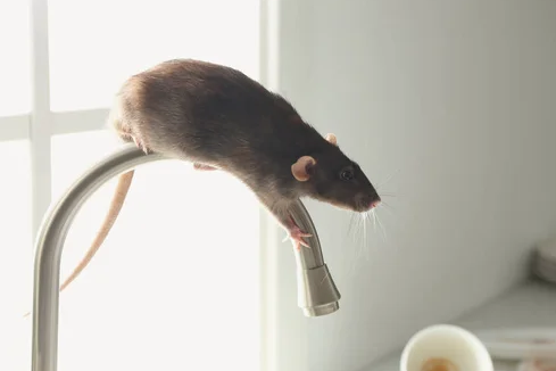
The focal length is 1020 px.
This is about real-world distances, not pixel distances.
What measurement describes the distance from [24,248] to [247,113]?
0.45m

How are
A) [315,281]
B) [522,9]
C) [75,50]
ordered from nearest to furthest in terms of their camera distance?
[315,281]
[75,50]
[522,9]

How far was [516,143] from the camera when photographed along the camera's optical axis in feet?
6.78

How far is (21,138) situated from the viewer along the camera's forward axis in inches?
43.2

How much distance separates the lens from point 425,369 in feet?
4.77

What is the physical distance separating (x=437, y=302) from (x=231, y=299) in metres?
0.57

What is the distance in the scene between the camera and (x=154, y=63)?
4.14 feet

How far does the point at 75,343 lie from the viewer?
4.14ft

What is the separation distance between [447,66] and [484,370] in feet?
1.96

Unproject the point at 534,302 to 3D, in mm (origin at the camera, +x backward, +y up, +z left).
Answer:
(-2022, -233, -513)

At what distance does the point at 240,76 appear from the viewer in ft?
2.66

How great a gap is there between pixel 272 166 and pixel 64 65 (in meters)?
0.47

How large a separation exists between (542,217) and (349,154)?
2.80 ft

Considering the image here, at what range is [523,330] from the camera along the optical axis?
1744 millimetres

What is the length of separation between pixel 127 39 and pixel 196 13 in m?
0.11

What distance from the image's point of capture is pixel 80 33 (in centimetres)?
118

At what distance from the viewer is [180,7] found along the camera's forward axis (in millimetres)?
1286

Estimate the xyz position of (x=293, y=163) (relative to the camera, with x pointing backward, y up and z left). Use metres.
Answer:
(-0.80, 0.02, -0.01)

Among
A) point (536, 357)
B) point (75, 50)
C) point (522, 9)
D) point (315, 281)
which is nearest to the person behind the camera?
point (315, 281)

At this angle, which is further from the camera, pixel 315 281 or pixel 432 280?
pixel 432 280

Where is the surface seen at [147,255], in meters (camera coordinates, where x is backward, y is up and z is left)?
(-1.33, -0.09, 0.17)

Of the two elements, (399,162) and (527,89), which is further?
(527,89)

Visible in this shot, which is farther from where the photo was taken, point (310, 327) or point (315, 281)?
point (310, 327)
